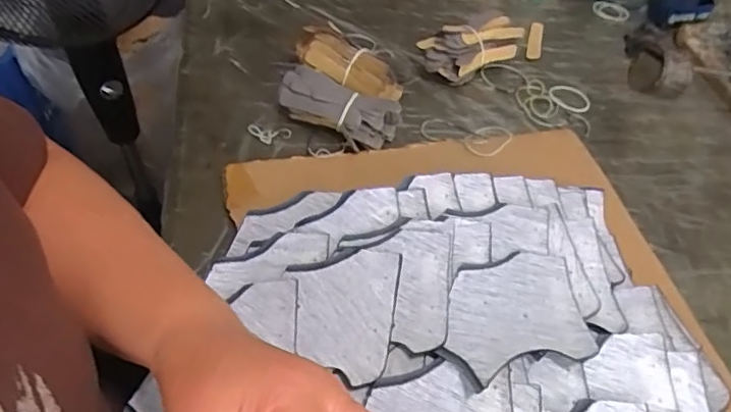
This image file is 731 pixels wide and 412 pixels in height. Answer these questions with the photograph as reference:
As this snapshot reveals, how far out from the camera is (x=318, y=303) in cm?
41.7

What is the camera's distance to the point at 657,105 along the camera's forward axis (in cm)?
68.7

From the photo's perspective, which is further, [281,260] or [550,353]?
[281,260]

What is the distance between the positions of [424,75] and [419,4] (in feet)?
0.553

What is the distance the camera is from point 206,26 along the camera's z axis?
674 millimetres

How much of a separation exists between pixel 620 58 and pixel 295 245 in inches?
20.89

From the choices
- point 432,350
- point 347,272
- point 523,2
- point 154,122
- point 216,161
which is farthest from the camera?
point 154,122

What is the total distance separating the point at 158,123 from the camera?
93.4 cm

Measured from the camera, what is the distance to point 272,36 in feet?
2.236

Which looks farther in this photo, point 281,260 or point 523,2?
point 523,2

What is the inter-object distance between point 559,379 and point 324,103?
12.89 inches

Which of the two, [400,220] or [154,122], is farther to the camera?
[154,122]

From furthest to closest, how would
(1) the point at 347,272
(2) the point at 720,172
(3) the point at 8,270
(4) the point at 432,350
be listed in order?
(2) the point at 720,172, (1) the point at 347,272, (4) the point at 432,350, (3) the point at 8,270

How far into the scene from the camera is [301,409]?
247 millimetres

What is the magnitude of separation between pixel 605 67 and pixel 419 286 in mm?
455

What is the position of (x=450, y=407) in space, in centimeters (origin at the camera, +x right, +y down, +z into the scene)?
(5.3, 12.5, 35.8)

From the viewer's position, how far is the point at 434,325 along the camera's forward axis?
40.0cm

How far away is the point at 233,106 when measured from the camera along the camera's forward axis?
592 mm

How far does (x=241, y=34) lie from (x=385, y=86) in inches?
7.72

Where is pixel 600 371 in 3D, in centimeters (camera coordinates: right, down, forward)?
(15.6, 11.0, 38.4)

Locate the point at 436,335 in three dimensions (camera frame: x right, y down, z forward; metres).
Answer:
(0.048, 0.088, 0.394)

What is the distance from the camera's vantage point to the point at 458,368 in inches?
14.63

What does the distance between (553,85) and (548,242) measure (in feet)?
0.955
